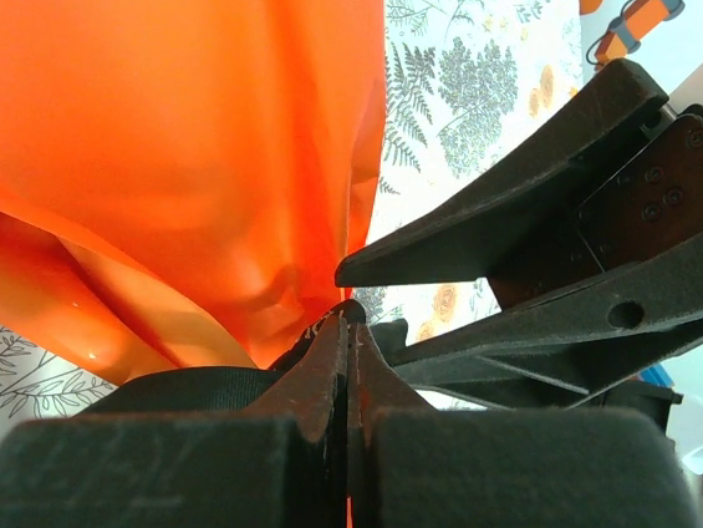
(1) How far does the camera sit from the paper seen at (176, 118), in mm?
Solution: around 180 mm
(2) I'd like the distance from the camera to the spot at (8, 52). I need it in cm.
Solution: around 14.5 cm
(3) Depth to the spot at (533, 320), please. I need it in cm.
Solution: around 14.4 cm
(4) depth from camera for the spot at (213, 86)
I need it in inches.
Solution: around 7.4 in
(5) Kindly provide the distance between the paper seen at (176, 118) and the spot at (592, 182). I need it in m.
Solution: around 0.152 m
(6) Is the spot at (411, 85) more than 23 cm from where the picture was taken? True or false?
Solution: true
